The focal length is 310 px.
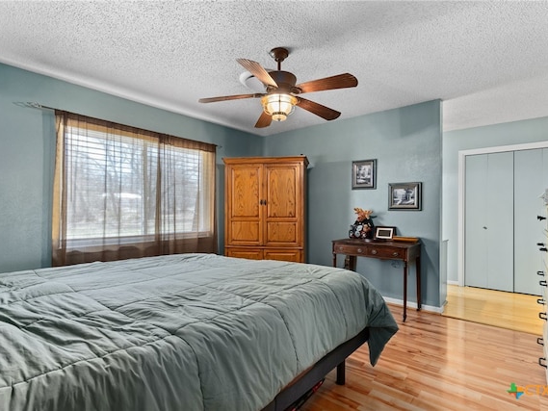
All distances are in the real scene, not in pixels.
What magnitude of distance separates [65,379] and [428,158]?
3.77 meters

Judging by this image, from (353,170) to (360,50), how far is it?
197 centimetres

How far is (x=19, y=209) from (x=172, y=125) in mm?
1807

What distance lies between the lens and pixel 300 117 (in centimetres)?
421

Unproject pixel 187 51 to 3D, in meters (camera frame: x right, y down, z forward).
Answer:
(-0.68, -1.21, 2.46)

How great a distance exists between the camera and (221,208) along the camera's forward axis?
446 centimetres

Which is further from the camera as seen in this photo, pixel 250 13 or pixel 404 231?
pixel 404 231

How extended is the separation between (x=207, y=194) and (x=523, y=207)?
434cm

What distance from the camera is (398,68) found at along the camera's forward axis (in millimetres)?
2728

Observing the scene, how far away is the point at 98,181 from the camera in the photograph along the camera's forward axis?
10.4 ft

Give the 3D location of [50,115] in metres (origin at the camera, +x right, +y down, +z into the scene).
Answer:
(-2.07, -0.83, 2.93)

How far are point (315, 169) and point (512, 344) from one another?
2.98 metres

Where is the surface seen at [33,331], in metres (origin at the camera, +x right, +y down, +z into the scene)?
(-0.81, 0.43, 1.07)

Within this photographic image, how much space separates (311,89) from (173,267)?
159cm

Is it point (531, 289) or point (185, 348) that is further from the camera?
point (531, 289)

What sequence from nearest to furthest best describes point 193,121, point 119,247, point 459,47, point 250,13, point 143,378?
point 143,378 < point 250,13 < point 459,47 < point 119,247 < point 193,121

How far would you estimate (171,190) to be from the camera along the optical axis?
12.4 ft

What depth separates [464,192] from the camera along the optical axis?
4654mm

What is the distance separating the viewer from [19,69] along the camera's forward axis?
2.76 m

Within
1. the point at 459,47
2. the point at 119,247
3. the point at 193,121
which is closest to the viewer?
the point at 459,47

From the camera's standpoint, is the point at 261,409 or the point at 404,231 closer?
the point at 261,409

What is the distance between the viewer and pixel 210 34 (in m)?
2.21

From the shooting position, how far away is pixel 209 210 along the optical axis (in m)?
4.21
